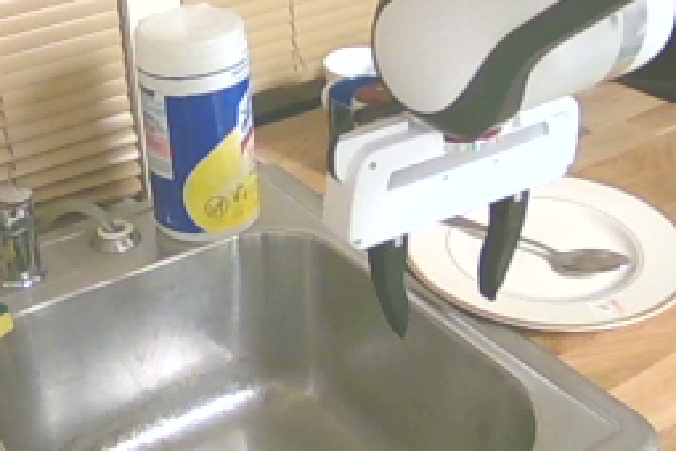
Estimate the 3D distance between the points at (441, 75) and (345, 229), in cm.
18.9
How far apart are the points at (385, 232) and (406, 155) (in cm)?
5.7
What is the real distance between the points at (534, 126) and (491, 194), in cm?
5.7
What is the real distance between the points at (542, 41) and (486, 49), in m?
0.030
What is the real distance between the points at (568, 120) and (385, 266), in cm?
16.6
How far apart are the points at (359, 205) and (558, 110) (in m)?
0.161
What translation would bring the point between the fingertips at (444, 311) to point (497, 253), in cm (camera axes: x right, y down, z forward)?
3.8, -4.5, -0.8
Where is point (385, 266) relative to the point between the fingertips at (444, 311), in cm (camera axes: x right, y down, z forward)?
-5.2, -4.3, -5.1
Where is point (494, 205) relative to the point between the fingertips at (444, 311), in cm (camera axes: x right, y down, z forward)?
3.3, -8.2, -1.8
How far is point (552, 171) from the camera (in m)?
0.760
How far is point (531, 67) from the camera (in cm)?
51.6
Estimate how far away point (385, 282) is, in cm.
75.1
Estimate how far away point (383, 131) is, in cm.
68.9
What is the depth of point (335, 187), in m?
0.695
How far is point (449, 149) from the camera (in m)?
0.708
